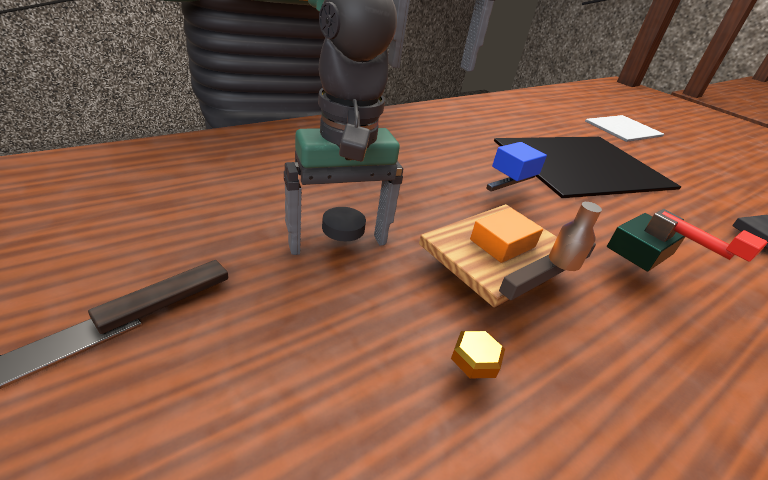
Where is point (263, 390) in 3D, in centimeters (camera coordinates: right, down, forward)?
(-10.9, 13.6, 38.7)

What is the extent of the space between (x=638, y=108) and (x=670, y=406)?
3.796 ft

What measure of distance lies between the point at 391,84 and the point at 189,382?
11.030ft

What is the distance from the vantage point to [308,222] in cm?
60.4

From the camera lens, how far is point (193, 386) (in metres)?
0.381

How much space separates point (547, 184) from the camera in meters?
0.794

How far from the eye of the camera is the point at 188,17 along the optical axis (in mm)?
823

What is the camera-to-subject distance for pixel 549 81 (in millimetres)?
3082

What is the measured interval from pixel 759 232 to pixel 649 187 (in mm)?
187

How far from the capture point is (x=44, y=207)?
0.552 meters

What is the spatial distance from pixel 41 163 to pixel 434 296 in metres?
0.606

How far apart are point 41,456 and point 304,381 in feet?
0.658

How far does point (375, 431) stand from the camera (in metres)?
0.370

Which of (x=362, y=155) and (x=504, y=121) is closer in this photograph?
(x=362, y=155)

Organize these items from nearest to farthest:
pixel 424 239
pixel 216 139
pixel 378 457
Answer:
1. pixel 378 457
2. pixel 424 239
3. pixel 216 139

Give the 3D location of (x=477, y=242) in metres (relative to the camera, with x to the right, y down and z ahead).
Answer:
(0.117, 0.003, 0.534)

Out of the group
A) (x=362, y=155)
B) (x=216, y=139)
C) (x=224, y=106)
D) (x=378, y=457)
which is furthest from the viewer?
(x=224, y=106)

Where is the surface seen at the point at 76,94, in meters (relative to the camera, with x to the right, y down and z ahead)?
(-1.598, -0.756, 2.226)

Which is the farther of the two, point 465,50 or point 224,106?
point 224,106

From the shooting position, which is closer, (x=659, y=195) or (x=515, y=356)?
(x=515, y=356)

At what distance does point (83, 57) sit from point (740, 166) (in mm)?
2728

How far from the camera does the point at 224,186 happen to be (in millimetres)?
649

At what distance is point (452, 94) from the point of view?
3934mm
